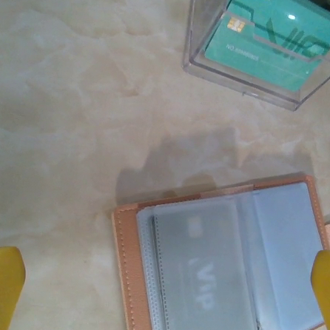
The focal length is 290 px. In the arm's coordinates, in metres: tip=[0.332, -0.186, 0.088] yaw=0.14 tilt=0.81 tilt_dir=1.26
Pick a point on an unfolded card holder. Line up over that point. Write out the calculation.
Unfolded card holder: at (127, 274)
Where the gripper would land: (109, 251)
Gap right in the image: about 0.010 m
Gap up in the image: about -0.013 m
Image right, in the arm's axes = (cos(yaw), sin(yaw)) = (cos(0.14), sin(0.14)) = (0.990, 0.140)
Image up, in the arm's axes = (-sin(yaw), cos(yaw)) = (-0.140, 0.990)
Move = gap right * image right + gap up * image up = 0.010 * (0.990, 0.140) + (-0.013) * (-0.140, 0.990) = (0.012, -0.011) m
Goal = tip + move = (0.332, -0.186) + (0.012, -0.011) = (0.344, -0.197) m
Length of the move = sqrt(0.012^2 + (-0.011)^2) = 0.016 m
Lined up to begin with (within 0.02 m)? 0.016 < 0.02, so yes
